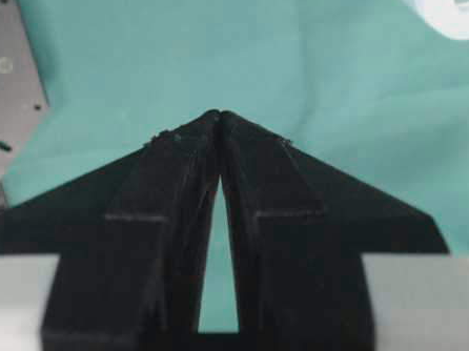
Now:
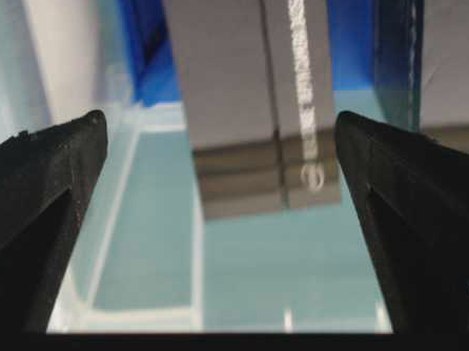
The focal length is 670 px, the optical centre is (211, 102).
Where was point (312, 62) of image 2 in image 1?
out of view
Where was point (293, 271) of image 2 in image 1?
out of view
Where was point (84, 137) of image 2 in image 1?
on the gripper
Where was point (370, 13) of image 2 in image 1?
out of view
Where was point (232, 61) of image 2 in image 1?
out of view
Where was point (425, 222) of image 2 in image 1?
on the gripper
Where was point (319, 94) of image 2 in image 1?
out of view
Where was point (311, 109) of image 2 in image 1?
out of view
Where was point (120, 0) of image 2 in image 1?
out of view
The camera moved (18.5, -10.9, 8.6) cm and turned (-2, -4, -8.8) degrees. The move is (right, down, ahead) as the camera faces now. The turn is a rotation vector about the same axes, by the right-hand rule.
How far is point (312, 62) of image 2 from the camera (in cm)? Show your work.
Match in image 1: out of view, so can't triangulate
Depth by eye ≈ 22.5 cm
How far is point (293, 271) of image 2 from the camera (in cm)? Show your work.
Match in image 1: out of view, so can't triangulate
Depth by eye ≈ 23.8 cm
